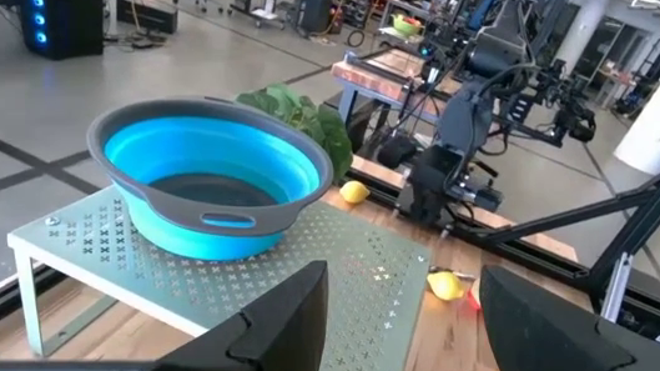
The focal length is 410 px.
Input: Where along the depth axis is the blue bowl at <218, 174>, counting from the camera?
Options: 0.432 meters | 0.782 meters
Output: 0.432 meters
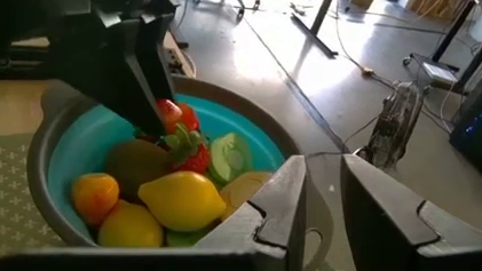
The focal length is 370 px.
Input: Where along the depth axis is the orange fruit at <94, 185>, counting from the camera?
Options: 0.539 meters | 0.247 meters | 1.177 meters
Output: 0.247 meters
